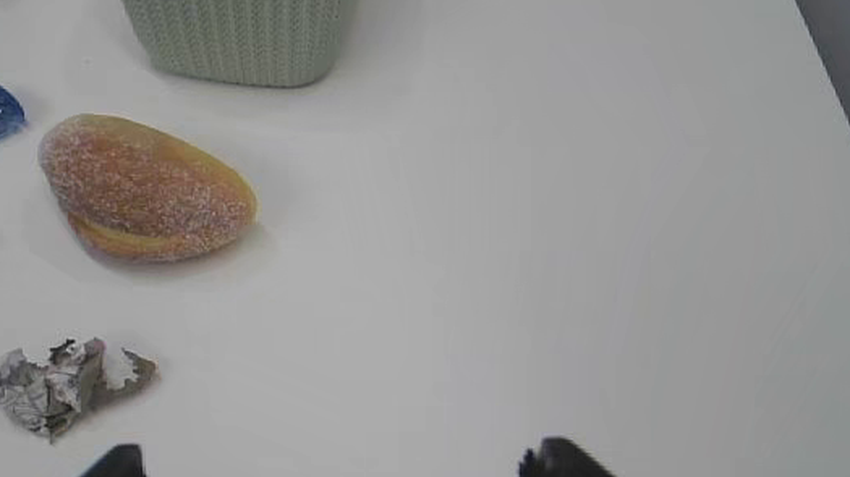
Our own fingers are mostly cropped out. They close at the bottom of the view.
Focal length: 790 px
Prompt: As the gripper's camera sees it, which way, up or down, to aim at the basket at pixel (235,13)?
Response: Up

Prompt: State the distance between the gripper fingertips and the wad. Spell it out.
Response: Twenty-seven centimetres

Prompt: Ignoring left-right and up-down, how far ahead of the fingers along the tool axis is the basket? Spell it out.
Response: Thirty-eight centimetres

